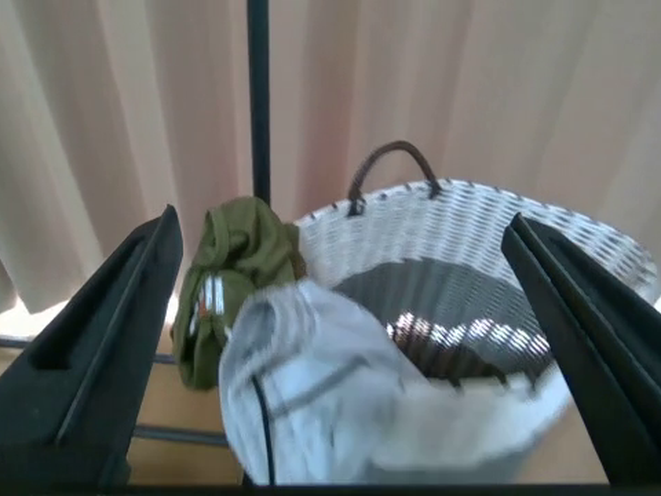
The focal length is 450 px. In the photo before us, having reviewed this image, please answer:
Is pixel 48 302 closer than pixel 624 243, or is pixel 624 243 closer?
pixel 624 243

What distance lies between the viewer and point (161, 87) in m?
0.681

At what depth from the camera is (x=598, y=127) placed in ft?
2.508

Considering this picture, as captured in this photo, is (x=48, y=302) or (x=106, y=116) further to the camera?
(x=48, y=302)

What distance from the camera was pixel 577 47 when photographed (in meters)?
0.701

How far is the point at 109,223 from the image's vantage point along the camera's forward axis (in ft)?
2.727

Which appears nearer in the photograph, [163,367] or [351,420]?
[351,420]

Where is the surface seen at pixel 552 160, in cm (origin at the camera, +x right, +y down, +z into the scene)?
(40.3, -15.9, 82.4)

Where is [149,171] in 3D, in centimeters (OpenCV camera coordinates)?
(-31.8, -13.4, 76.7)

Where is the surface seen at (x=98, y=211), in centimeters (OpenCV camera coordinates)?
(-43.5, -6.8, 81.4)

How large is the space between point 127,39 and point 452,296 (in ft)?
2.115

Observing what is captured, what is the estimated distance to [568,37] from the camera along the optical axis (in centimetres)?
68.9

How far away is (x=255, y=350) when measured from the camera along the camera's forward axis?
0.358 meters

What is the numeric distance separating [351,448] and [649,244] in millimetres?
754

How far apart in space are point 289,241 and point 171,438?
0.459 m

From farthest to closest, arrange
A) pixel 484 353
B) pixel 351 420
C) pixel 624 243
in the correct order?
pixel 484 353, pixel 624 243, pixel 351 420

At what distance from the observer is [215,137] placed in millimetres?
736

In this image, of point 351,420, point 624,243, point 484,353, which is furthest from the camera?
point 484,353

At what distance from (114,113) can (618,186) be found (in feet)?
2.816

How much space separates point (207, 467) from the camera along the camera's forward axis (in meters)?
0.702

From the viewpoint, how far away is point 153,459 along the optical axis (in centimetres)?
70.5

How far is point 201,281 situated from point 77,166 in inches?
18.84

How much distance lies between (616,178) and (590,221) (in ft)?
0.810
